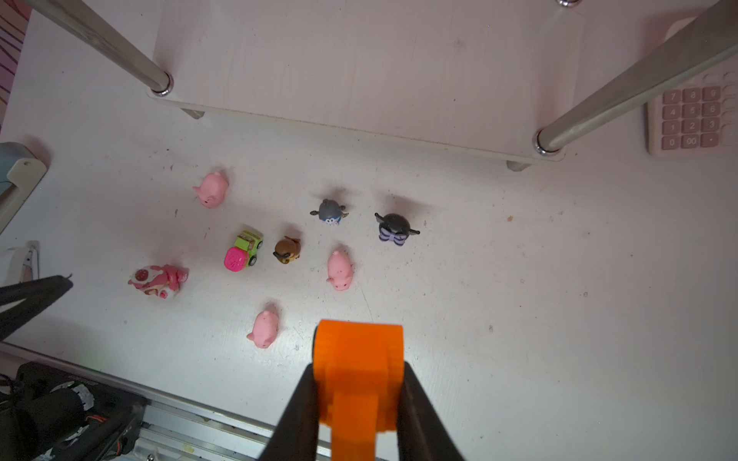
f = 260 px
In a pixel editor, which arrow, right or left, would you hold to drag a marker placed on the pink pig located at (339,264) over to the pink toy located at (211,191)?
A: right
B: left

B

If the photo were rotated a quarter turn clockwise, would the pink toy end up nearer the top or bottom?
A: bottom
B: top

B

Scrolling through this picture from its upper end, which of the pink toy or the pink pig do you come across first?
A: the pink pig
B: the pink toy

B

